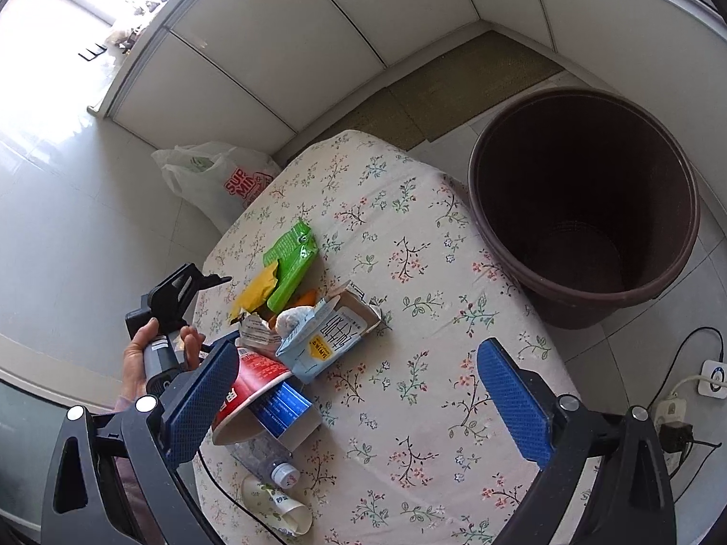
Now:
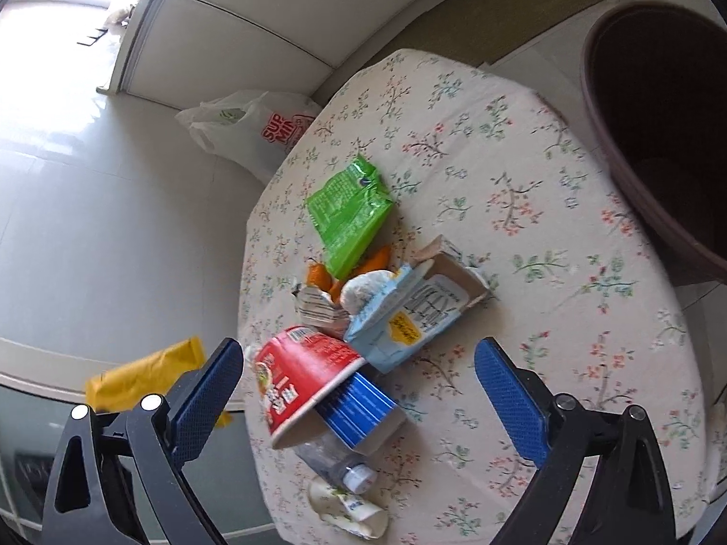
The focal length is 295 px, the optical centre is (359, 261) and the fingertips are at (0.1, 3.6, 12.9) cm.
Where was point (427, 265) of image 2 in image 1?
[336, 299]
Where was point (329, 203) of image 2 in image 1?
[277, 257]
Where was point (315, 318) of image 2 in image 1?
[254, 340]
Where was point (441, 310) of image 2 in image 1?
[347, 334]
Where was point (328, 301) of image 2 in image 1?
[266, 327]
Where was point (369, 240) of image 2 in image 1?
[298, 282]
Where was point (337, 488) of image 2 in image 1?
[266, 484]
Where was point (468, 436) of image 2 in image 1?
[371, 435]
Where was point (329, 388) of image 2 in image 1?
[261, 392]
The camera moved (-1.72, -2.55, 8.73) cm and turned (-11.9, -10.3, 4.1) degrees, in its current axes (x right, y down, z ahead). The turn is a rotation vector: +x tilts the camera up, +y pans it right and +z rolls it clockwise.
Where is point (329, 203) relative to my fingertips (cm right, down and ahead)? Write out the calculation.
In image 1: (277, 257)
Lens distortion: small
Without the rotation = (277, 257) rotated by (11.9, 10.3, -4.1) degrees = (329, 200)
Shift in y = 200 - 203 = -3 px, too small to triangulate
Estimated depth ~ 35.1 cm
Right of the camera ~ -3.7 cm
Down from the camera ~ -7.0 cm
From the fingertips = (right, down, depth) - fingertips = (-3.7, -7.0, 35.1) - (0.1, 3.6, 12.9) = (-3.8, -10.6, 22.2) cm
If I closed now, would that point be between the fingertips? no
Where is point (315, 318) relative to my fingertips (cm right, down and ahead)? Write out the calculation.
In image 1: (254, 340)
Lens distortion: too large to triangulate
Estimated depth ~ 30.0 cm
Right of the camera ~ -4.6 cm
Down from the camera ~ 5.9 cm
From the fingertips = (right, down, depth) - fingertips = (-4.6, 5.9, 30.0) - (0.1, 3.6, 12.9) = (-4.7, 2.3, 17.1) cm
If I closed now, would that point be between the fingertips? no
